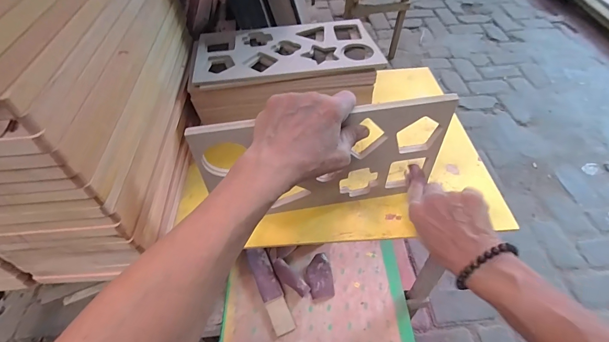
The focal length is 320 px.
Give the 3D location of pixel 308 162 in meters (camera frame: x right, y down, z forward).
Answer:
(0.004, -0.008, 0.304)

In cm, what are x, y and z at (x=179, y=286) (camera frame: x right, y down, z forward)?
(-8.7, 8.1, 22.7)

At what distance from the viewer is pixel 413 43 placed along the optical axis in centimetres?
184.5

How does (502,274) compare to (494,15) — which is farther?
(494,15)

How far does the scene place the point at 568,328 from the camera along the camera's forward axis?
263 mm

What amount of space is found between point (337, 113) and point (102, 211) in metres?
0.238

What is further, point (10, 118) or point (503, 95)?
point (503, 95)

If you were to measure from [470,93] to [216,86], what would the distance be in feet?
4.710

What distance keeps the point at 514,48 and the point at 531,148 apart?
798 mm

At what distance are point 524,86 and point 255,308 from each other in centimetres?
164.6

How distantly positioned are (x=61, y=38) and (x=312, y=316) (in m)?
0.653

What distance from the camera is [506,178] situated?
1.251 m

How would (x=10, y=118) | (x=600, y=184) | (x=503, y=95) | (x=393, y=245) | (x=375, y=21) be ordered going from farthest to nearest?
(x=375, y=21) > (x=503, y=95) > (x=600, y=184) > (x=393, y=245) > (x=10, y=118)

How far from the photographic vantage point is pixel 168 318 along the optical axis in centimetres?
21.8

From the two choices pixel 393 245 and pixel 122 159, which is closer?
pixel 122 159

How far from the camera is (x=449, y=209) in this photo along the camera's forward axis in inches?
14.47

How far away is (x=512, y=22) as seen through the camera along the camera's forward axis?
2001 millimetres

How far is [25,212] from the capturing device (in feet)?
0.947

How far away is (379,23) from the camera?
197.6cm

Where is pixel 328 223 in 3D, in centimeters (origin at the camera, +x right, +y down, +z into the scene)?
(3.3, 7.3, 44.9)

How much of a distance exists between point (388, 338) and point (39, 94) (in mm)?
700

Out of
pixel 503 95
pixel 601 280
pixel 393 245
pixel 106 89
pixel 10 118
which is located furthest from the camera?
pixel 503 95

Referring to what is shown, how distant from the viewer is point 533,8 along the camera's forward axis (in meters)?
2.174
